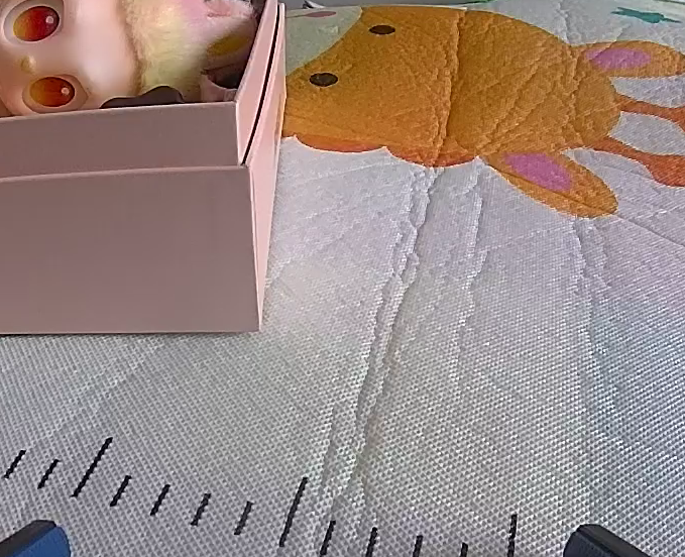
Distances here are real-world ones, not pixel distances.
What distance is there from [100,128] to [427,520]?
0.403 feet

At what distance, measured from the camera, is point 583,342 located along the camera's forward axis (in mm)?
212

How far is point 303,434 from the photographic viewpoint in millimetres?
180

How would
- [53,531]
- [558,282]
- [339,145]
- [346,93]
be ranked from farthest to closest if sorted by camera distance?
1. [346,93]
2. [339,145]
3. [558,282]
4. [53,531]

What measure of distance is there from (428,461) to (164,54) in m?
0.15

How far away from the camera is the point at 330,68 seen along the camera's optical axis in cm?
38.9

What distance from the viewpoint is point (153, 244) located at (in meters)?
0.20

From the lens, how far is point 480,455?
0.575 feet

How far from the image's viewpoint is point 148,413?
0.607 ft

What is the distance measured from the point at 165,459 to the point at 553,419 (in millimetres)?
97

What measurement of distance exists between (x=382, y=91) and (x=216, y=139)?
19.8 centimetres

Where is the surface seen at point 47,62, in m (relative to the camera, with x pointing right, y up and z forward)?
(-0.088, 0.067, 0.211)

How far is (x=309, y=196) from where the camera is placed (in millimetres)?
284

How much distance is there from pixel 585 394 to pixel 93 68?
170 mm

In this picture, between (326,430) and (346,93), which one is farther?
(346,93)

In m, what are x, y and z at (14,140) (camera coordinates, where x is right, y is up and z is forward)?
(-0.085, 0.038, 0.184)

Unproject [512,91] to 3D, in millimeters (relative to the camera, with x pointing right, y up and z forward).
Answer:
(84, 94, 363)

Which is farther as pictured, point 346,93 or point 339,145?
point 346,93

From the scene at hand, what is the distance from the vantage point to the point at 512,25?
0.41 m

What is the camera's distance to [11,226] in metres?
0.19

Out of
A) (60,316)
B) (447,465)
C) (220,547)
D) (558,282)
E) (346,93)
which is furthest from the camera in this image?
(346,93)

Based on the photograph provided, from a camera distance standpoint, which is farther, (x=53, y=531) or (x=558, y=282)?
(x=558, y=282)

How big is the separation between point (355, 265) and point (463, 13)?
0.830ft
